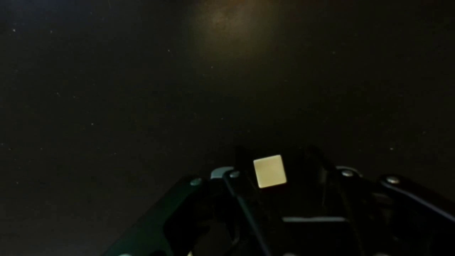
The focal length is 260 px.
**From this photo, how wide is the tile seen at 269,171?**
Something like 2.0 centimetres.

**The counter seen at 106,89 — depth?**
That's 18.6 centimetres.

